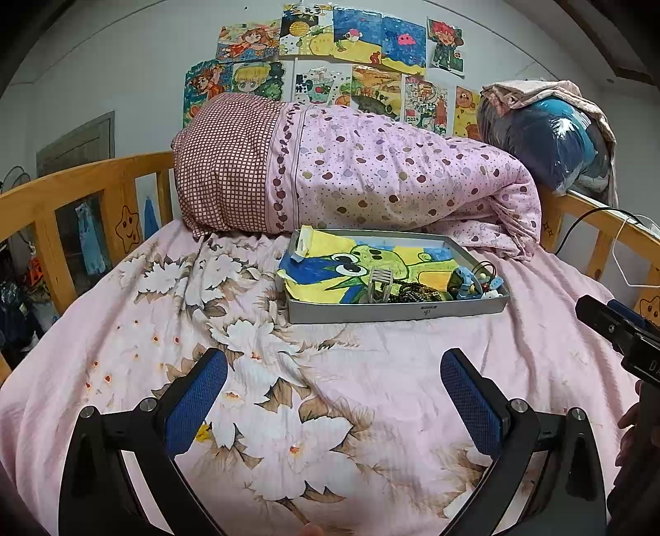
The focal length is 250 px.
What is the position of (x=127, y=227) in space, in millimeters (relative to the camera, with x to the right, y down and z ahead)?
(-429, -106, 397)

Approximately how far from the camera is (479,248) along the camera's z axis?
1.812 feet

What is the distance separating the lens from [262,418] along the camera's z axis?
0.189m

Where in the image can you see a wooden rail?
[62, 186]

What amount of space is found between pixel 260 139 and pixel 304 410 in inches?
19.58

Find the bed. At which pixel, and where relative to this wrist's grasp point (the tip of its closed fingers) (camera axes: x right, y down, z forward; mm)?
(371,371), offset (41, 61, 114)

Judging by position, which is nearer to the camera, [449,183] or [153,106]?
[449,183]

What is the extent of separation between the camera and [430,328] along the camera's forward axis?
30.7cm

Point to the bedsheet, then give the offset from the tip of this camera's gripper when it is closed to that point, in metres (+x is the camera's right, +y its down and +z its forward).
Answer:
[322, 371], offset (-0.009, 0.059, 0.112)

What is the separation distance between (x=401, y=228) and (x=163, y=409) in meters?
0.542

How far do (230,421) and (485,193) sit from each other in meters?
0.620

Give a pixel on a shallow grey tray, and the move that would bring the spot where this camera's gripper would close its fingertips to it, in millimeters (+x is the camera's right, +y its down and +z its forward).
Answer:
(396, 314), offset (84, 12, 186)

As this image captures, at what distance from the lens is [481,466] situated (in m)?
0.138

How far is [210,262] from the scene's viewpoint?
1.432 feet

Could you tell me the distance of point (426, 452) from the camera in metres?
0.162

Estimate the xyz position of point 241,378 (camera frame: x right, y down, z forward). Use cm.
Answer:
(-8.6, 9.6, 21.8)

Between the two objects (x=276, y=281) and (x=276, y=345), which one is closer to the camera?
(x=276, y=345)

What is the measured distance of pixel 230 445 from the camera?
0.525 feet

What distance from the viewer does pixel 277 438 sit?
0.569 feet

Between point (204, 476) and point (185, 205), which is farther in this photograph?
point (185, 205)

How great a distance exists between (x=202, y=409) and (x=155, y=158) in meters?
0.653

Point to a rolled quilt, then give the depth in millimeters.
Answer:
(392, 182), 461 millimeters
